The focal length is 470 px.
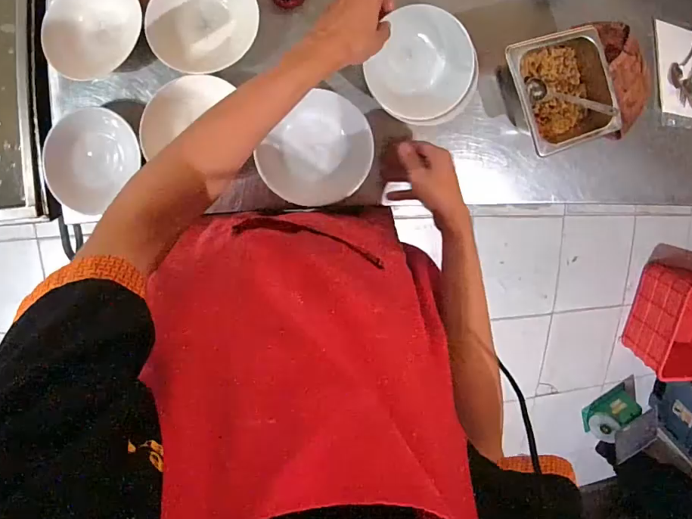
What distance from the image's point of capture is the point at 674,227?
1.767 m

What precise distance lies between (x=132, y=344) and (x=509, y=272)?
1.658 meters

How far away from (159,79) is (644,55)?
2.782 ft

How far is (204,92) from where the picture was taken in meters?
0.590

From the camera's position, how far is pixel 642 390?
201.1cm

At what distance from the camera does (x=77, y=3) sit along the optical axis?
52.7 cm

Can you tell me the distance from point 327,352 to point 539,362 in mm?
1851

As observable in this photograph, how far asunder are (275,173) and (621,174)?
0.618 metres

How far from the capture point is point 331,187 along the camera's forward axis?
25.13 inches

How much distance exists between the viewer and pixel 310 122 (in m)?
0.635

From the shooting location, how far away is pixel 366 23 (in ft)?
1.531

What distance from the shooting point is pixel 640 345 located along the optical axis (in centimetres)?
185.2

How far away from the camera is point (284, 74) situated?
42.6cm

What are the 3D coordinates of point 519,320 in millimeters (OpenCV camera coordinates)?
(716, 242, 1812)

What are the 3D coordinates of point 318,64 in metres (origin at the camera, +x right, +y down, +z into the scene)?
(-0.023, -0.196, 0.442)

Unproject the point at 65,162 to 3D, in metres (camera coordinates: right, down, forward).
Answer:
(-0.406, -0.146, 0.585)
